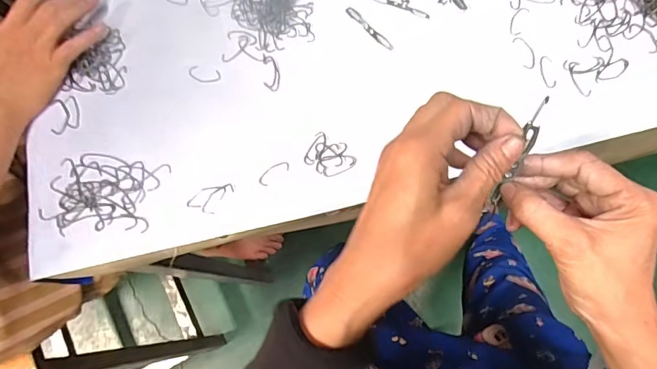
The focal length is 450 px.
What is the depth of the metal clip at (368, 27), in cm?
48.1
